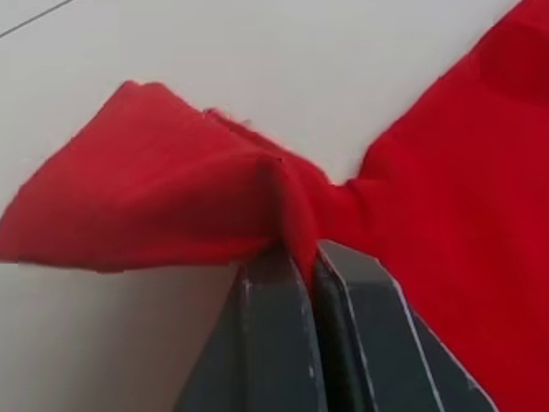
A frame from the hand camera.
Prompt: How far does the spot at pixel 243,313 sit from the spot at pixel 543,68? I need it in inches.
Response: 6.2 inches

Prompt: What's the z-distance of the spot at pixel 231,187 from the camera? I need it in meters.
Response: 0.087 meters

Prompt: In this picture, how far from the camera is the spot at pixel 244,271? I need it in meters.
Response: 0.076 meters

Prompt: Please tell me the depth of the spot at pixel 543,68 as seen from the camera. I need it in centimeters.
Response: 19.4 centimeters

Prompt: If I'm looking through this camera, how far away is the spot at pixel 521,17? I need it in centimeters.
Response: 21.3 centimeters

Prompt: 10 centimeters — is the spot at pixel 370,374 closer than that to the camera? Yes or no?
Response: yes

